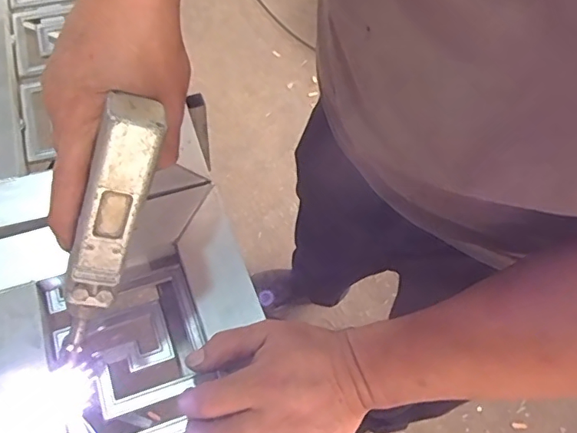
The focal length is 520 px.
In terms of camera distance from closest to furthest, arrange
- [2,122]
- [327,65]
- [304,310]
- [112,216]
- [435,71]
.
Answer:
[435,71], [112,216], [327,65], [2,122], [304,310]

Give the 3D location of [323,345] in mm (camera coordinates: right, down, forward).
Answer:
(25, 92, 370)

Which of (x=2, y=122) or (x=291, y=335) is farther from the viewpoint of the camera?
(x=2, y=122)

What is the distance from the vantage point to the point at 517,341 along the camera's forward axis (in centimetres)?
30.5

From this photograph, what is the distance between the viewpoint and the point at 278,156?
165.6 cm

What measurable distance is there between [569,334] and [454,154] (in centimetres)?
11.5

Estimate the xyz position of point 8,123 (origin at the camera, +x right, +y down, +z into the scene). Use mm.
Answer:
(-282, -93, 505)

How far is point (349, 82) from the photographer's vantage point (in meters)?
0.325

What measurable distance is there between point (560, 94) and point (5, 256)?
411 mm

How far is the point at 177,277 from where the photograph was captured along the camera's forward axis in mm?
452

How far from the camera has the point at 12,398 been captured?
380 millimetres

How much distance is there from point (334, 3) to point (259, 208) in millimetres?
1210

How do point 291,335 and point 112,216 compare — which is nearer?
point 112,216

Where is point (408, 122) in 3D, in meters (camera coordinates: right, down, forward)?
(0.067, -0.053, 0.295)

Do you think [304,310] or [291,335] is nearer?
[291,335]

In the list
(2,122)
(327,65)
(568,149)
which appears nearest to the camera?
(568,149)

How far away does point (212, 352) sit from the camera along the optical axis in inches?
14.67

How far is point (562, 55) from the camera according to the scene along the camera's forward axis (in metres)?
0.217

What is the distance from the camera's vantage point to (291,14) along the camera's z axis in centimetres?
209.9

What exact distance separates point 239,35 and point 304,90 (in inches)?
14.85

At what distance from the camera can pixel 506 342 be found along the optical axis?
1.012 ft

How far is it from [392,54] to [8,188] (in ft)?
1.197

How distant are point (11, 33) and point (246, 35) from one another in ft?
4.846
